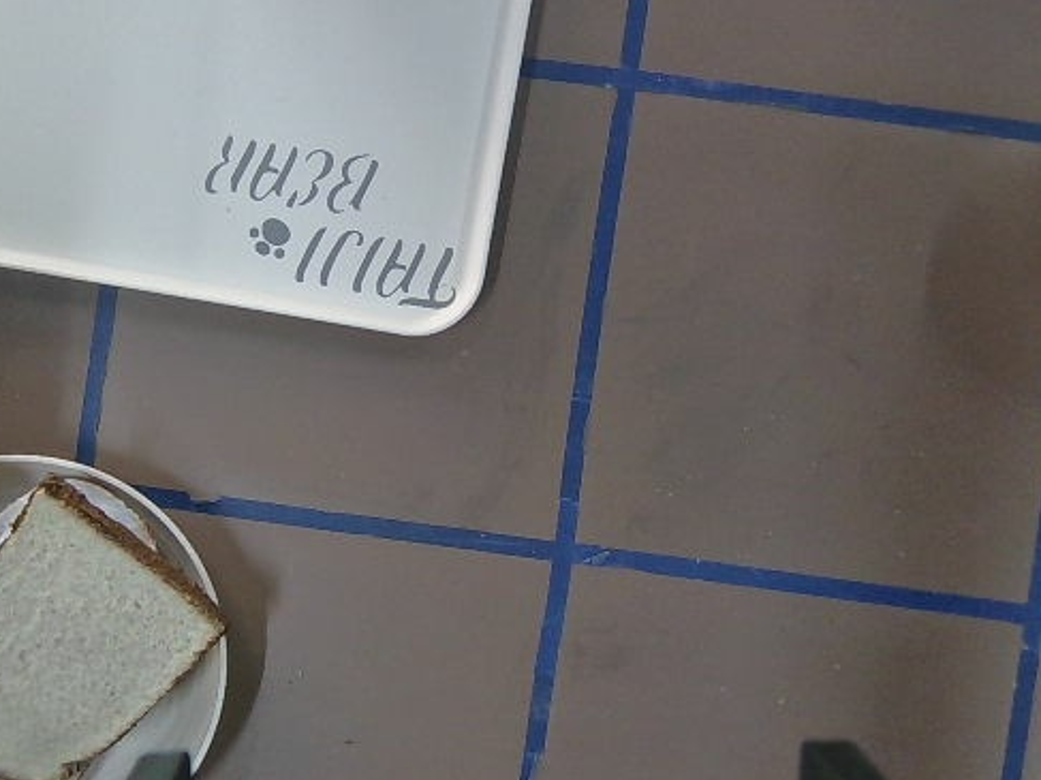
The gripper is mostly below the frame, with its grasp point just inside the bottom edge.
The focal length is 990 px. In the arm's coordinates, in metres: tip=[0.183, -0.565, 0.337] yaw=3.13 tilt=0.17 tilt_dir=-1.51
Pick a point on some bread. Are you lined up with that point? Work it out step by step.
Bread: pixel (63, 635)
Spot straight below the gripper: (454, 565)
Error right in the picture ~ -0.183 m
Error up in the picture ~ -0.024 m
Picture right, in the arm's axes = (cos(yaw), sin(yaw)) = (cos(3.13), sin(3.13)) = (-1.000, 0.012)
Picture up, in the arm's axes = (-sin(yaw), cos(yaw)) = (-0.012, -1.000)
Move = error right * picture right + error up * picture up = -0.183 * (-1.000, 0.012) + (-0.024) * (-0.012, -1.000) = (0.183, 0.022) m
Goal = tip + move = (0.183, -0.565) + (0.183, 0.022) = (0.366, -0.543) m
Length of the move = sqrt(0.183**2 + 0.022**2) = 0.184 m
Lined up (within 0.02 m)? 0.184 >= 0.02, so no
